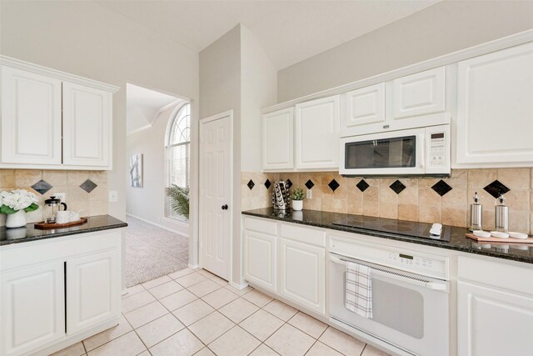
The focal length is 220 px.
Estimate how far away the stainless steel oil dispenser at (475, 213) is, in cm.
167.5
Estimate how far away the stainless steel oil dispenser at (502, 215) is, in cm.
157.3
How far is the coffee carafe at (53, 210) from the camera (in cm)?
203.5
